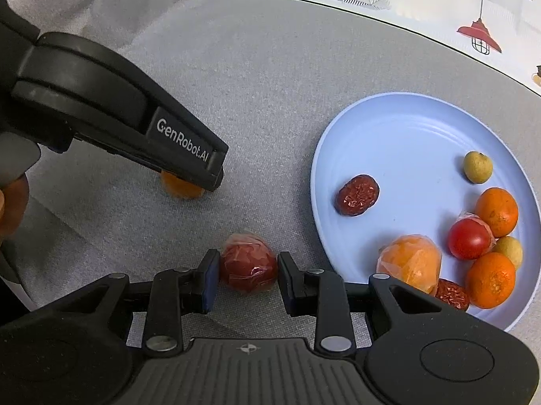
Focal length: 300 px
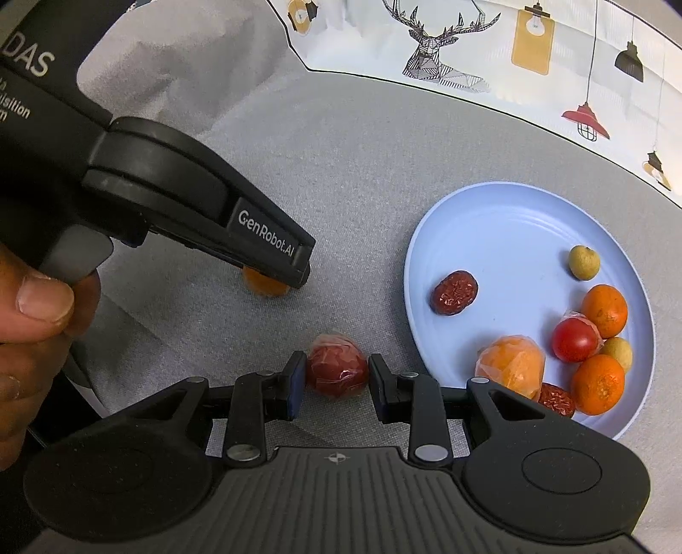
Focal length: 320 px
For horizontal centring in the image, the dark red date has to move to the left.
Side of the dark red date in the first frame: right.
